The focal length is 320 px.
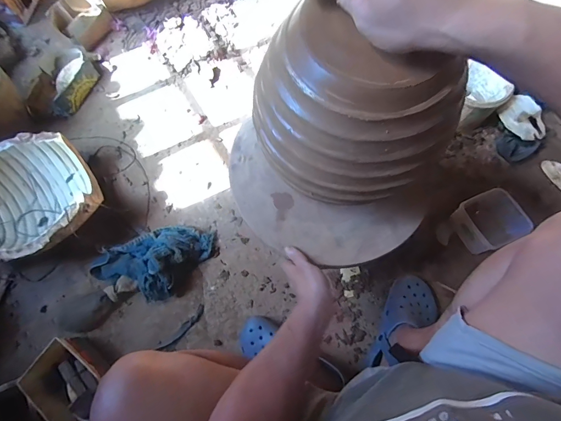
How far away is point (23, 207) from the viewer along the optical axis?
0.864 meters

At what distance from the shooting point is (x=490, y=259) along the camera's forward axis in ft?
1.634

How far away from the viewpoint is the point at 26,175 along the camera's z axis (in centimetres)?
86.3

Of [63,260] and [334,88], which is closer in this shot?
[334,88]

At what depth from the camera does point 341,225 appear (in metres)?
0.608

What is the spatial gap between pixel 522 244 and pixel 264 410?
1.305ft

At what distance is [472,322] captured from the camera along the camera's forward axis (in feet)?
1.537

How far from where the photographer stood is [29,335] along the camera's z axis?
789 millimetres

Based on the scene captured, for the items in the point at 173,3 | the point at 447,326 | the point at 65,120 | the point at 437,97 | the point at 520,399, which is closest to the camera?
the point at 520,399

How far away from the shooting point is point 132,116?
1005mm

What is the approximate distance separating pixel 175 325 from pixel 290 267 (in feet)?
1.399

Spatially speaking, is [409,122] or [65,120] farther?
[65,120]

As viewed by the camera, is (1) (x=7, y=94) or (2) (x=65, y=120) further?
(2) (x=65, y=120)

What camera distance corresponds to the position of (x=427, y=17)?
27.0 cm

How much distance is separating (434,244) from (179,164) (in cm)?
74.4

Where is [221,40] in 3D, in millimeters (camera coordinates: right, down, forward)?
(-201, -572, 1078)

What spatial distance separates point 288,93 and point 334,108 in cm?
6.2

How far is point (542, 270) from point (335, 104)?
32.9 centimetres

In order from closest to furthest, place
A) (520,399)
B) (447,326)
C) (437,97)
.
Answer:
(520,399), (437,97), (447,326)

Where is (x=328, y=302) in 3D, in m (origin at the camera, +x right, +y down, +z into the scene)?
(0.075, 0.145, 0.517)

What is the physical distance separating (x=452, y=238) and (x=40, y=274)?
3.595 feet

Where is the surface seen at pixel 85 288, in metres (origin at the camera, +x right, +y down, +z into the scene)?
(-0.510, 0.204, 0.825)

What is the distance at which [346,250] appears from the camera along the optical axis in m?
0.602
